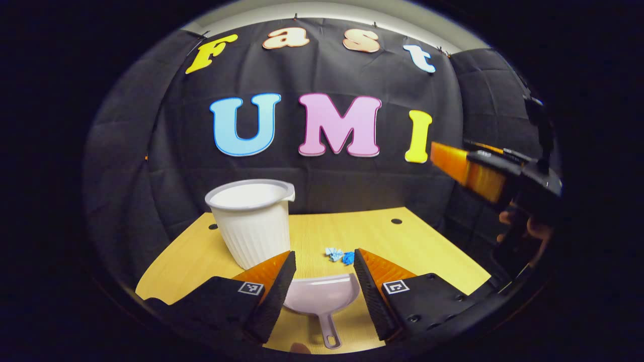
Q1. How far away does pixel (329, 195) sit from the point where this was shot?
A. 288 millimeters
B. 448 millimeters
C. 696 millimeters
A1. C

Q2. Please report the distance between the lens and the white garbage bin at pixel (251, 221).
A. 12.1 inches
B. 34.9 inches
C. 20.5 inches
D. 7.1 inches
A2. A

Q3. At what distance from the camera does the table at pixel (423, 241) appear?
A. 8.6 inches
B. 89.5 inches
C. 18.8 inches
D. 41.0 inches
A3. C

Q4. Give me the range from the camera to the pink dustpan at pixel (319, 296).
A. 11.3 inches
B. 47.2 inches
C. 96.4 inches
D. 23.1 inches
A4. A

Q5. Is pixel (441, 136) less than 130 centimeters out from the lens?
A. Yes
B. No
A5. A

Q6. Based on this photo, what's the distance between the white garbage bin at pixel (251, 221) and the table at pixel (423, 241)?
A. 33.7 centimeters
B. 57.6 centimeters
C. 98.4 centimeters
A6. B

